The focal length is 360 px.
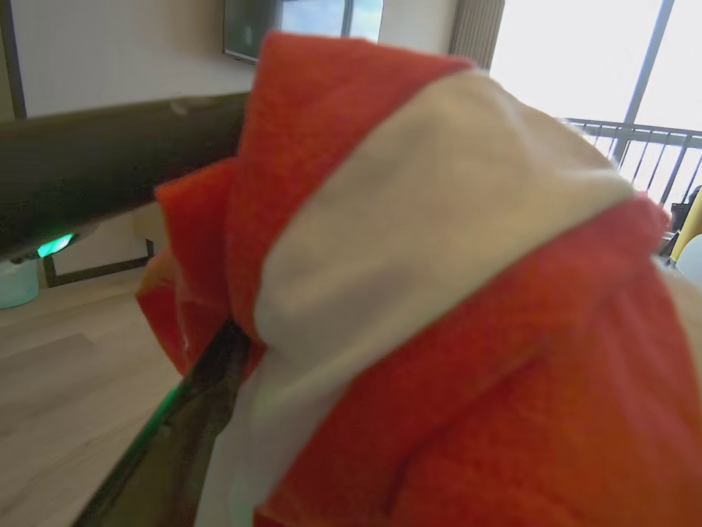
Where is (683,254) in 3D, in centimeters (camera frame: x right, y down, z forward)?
(181.4, -5.0, 207.2)

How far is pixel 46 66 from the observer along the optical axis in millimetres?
1003

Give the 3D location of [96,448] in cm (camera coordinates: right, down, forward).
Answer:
(-50.3, 36.8, 66.8)

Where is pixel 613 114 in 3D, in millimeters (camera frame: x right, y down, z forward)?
(2030, -1152, 2907)

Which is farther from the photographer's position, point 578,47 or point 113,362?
point 578,47

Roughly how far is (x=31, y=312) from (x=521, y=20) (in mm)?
3847

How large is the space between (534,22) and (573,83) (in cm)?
61.1

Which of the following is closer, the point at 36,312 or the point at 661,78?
the point at 36,312

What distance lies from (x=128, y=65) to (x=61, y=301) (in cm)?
85.3

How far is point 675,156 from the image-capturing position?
2754 mm

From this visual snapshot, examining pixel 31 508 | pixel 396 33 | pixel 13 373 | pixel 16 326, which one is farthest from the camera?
pixel 396 33

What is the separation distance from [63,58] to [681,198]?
3754 mm

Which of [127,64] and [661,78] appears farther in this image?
[661,78]

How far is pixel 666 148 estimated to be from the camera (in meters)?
2.77

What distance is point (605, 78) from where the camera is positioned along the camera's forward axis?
9.468ft

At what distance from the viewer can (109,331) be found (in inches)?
40.47

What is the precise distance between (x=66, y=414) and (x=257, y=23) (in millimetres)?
1565

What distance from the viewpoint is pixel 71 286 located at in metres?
1.25

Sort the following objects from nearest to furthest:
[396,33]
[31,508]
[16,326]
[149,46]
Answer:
1. [31,508]
2. [16,326]
3. [149,46]
4. [396,33]

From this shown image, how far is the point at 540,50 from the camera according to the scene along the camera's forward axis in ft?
10.03

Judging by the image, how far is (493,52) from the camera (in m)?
2.95

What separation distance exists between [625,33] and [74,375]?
3894 mm

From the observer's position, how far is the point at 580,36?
2901 millimetres
